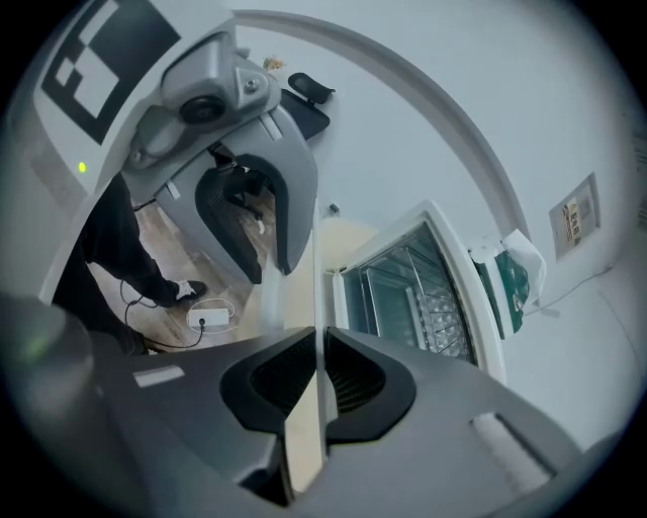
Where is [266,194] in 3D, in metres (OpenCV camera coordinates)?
(-0.559, -0.560, 1.347)

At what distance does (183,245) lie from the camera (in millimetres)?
784

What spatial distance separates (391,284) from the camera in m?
0.37

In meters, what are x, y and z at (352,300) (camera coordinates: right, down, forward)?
(0.060, 0.105, 0.328)

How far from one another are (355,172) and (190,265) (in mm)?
1251

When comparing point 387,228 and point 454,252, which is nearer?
point 454,252

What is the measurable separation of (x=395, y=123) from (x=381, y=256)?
958mm

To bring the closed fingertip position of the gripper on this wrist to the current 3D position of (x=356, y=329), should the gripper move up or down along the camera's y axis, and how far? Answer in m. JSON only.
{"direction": "down", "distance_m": 0.103}

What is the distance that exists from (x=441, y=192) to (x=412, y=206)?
0.21 m

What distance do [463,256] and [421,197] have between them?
37.27 inches

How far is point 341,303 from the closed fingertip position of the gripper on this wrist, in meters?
0.22

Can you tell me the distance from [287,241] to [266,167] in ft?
0.16

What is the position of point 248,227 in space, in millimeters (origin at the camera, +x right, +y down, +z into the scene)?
(-607, -209, 1119)

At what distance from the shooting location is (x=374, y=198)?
1029mm

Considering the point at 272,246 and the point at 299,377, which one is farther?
the point at 272,246

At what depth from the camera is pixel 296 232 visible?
0.10 metres

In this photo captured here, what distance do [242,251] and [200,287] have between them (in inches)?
36.09

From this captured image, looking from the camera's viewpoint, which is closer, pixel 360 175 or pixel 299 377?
pixel 299 377

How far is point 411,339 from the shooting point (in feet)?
1.09

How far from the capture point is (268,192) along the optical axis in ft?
4.50

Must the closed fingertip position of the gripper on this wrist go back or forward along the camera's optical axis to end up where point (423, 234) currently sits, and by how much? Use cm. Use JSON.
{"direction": "forward", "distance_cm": 12.0}

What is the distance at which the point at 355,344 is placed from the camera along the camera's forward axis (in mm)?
77

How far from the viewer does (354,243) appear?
51.3 centimetres

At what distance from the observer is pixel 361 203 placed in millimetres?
1095

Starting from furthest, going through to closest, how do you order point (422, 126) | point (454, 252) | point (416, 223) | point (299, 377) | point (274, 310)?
point (422, 126), point (416, 223), point (454, 252), point (274, 310), point (299, 377)

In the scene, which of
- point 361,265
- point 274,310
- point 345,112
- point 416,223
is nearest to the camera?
point 274,310

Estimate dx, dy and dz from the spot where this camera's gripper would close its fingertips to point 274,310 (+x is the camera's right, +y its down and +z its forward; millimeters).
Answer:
(-35, -6, 13)
